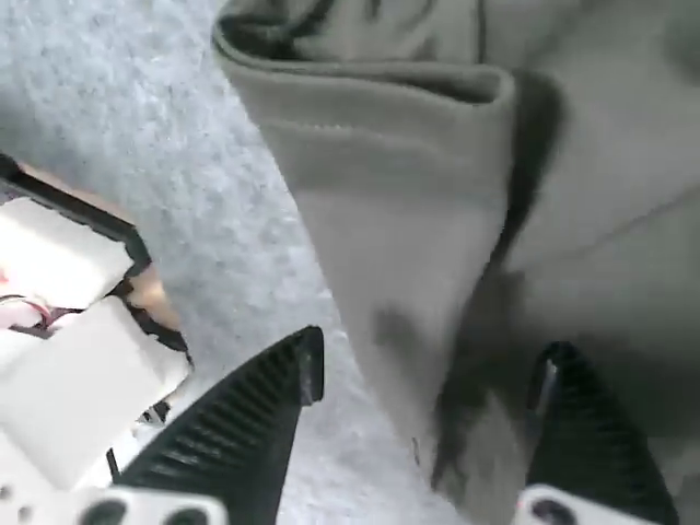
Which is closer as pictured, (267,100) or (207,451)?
(207,451)

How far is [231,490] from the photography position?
81 mm

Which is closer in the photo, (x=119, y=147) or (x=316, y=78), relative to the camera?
(x=316, y=78)

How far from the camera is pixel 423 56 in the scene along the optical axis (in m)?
0.115

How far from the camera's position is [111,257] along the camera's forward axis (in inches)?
7.68

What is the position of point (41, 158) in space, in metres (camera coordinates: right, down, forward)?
(-0.116, -0.038, 0.191)

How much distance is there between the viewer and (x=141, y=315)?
220 mm

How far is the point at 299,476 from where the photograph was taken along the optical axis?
0.244m

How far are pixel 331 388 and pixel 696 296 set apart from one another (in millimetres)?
127

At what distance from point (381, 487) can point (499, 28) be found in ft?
0.624

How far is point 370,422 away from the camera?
20.0 cm

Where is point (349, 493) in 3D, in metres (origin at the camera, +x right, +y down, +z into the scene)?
(0.003, 0.111, 0.234)

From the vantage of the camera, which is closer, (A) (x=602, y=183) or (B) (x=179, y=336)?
(A) (x=602, y=183)

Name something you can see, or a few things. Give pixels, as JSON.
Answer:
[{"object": "olive shirt", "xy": [417, 218]}]

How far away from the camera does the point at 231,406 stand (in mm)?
100

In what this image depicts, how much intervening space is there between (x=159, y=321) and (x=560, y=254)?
0.168 m

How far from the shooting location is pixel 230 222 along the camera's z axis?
172mm

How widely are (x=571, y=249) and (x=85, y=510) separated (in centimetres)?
11.0
